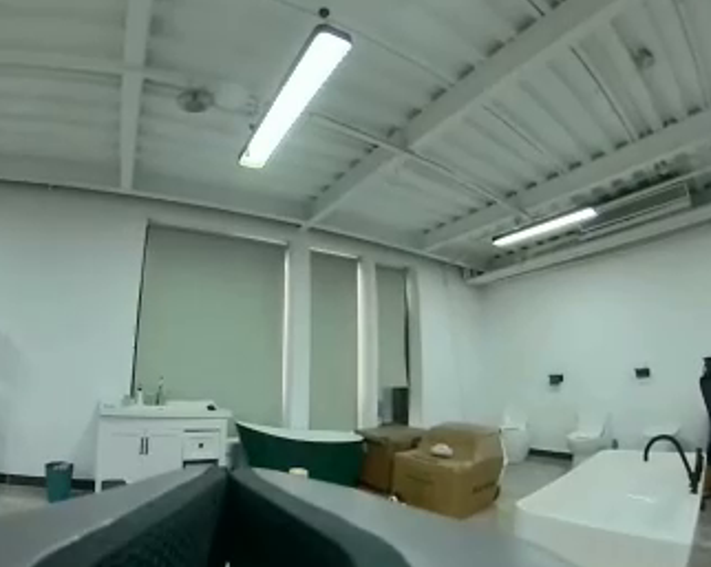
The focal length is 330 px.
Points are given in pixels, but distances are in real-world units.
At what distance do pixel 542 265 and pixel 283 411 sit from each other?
362.5cm

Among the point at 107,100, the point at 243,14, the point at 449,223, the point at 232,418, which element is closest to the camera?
the point at 243,14

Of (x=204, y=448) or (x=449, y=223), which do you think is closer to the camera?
(x=204, y=448)

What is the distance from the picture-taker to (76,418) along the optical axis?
1.870 m

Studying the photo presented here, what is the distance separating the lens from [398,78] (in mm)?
2019

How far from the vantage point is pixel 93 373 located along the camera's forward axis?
2052 millimetres

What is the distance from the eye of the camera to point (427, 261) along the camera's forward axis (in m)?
4.806

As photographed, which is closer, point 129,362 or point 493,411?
point 129,362

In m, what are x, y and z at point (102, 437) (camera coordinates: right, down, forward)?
(-1.626, 1.060, 1.643)

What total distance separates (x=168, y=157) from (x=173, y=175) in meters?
0.278

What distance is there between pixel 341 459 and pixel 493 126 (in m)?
2.899

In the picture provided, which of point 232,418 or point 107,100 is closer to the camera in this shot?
point 107,100

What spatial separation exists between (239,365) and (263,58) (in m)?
2.549

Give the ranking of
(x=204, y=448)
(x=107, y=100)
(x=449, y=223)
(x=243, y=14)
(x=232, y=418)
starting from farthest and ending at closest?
(x=449, y=223), (x=232, y=418), (x=204, y=448), (x=107, y=100), (x=243, y=14)

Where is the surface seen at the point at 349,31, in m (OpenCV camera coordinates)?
(0.057, -1.352, 1.638)

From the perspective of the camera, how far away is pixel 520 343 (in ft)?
15.141

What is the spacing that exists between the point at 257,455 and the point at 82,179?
9.239ft

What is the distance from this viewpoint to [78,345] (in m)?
2.023

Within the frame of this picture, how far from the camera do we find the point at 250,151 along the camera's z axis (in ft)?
6.664

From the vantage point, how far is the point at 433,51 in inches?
72.02

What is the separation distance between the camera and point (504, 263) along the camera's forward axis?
4.925 m

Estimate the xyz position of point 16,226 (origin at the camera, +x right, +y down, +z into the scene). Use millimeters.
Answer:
(-2796, -581, 1854)

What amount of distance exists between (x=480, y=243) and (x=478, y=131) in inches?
87.95
